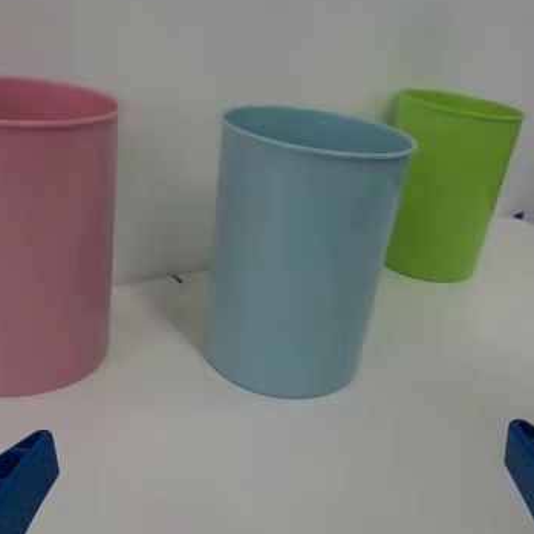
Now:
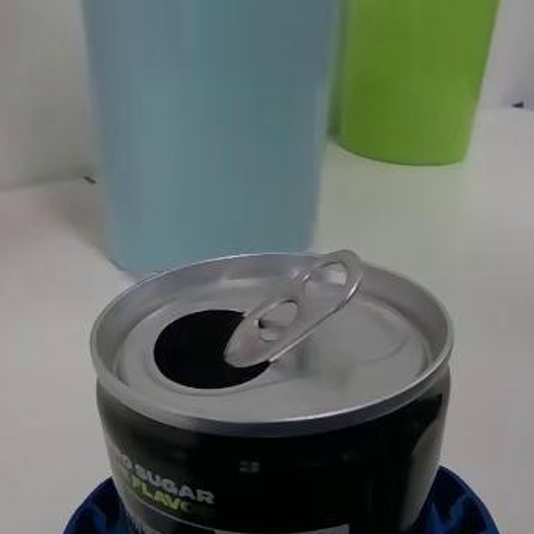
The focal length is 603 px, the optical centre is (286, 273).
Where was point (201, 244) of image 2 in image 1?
[285, 363]
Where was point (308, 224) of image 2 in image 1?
[358, 348]
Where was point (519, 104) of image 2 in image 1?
[520, 215]
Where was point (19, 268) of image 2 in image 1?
[144, 363]
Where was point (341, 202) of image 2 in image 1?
[376, 315]
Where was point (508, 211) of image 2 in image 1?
[505, 333]
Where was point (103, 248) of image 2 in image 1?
[202, 348]
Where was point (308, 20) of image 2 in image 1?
[378, 224]
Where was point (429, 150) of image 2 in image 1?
[445, 269]
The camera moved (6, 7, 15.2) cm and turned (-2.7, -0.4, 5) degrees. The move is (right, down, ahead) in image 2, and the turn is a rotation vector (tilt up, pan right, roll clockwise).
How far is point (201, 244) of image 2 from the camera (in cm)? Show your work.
Same point in image 1: (285, 363)
Lens distortion: small
Without the rotation = (285, 363) rotated by (2.7, 0.4, -5) degrees = (296, 334)
Disparity in x = 296 - 201 = 95 px
Pixels from centre = 296 - 286 = 10 px
Depth = (focal length × move right - pixels from centre × move ahead) / disparity = (603 × 6 - 10 × 15.2) / 95 = (3618 - 152) / 95 = 3466 / 95 = 36.5 cm
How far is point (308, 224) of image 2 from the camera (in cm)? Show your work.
Same point in image 1: (358, 348)
Lens distortion: small
Without the rotation = (358, 348) rotated by (2.7, 0.4, -5) degrees = (367, 313)
Disparity in y = 313 - 224 = 89 px
Pixels from centre = 313 - 273 = 40 px
Depth = (focal length × move down - pixels from centre × move ahead) / disparity = (603 × 7 - 40 × 15.2) / 89 = (4221 - 608) / 89 = 3613 / 89 = 40.6 cm
